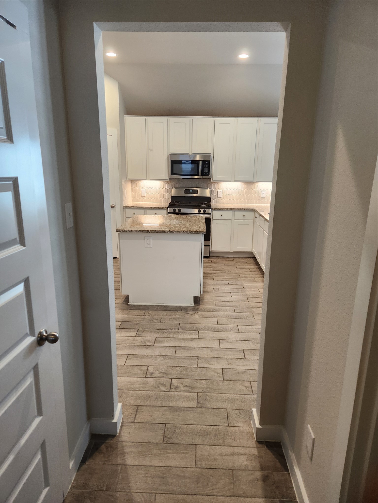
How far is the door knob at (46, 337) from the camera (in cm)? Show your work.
Opposite edges: (37, 337), (59, 337)
Physical size ≈ 9.2 cm
Apparent size = 59 - 37 = 22 px
Focal length ≈ 330 px
Depth = focal length * physical size / apparent size = 330 * 9.2 / 22 = 138.0 cm
